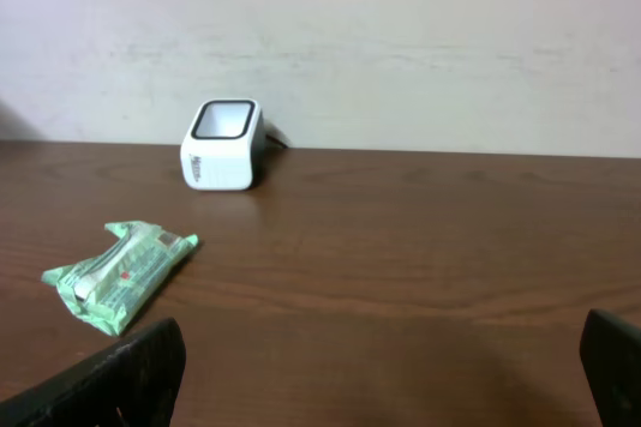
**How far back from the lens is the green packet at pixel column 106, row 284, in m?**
Roughly 0.296 meters.

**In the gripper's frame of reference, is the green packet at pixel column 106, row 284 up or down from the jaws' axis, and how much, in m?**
Down: 0.105 meters.

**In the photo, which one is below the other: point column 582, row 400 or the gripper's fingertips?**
Point column 582, row 400.

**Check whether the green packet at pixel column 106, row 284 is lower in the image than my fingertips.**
No.

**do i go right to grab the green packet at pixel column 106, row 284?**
no

